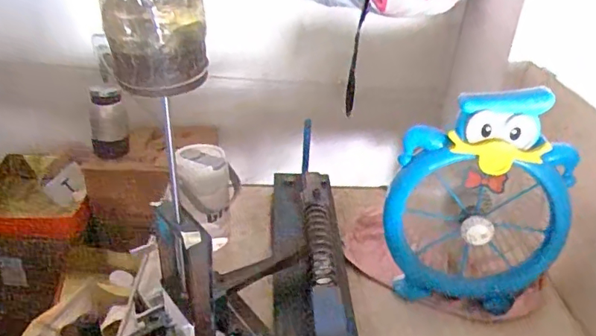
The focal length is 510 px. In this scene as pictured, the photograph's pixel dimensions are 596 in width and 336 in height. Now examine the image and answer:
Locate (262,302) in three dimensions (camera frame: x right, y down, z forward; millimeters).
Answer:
(-48, 185, 696)

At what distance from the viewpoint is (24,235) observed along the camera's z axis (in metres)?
1.15

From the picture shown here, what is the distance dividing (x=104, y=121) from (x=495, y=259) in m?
0.92

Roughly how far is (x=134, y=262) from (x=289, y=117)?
495mm

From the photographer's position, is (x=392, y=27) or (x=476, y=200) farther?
(x=392, y=27)

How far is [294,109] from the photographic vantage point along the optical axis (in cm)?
123.6

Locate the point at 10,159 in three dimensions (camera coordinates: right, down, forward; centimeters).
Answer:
(-74.3, -2.3, 131.7)

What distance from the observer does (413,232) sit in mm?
691

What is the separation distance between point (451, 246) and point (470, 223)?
0.07 m

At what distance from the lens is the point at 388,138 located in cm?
136.5

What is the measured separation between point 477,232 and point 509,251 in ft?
0.28

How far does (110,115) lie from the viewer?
119.0cm

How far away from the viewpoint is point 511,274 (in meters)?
0.69

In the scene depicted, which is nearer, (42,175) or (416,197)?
(416,197)

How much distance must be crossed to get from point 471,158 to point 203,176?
14.37 inches

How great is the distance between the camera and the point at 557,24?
36.82 inches

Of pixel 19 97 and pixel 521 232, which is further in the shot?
pixel 19 97

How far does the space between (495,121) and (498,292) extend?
251 millimetres

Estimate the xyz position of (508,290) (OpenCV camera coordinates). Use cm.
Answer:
(28.6, 16.6, 69.2)

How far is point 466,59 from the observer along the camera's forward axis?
46.15 inches

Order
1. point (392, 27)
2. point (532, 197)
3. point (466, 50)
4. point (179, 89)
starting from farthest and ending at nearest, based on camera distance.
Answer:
1. point (466, 50)
2. point (392, 27)
3. point (532, 197)
4. point (179, 89)

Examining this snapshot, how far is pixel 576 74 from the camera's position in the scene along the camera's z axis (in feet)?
3.39

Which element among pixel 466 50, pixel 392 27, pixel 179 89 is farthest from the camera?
pixel 466 50
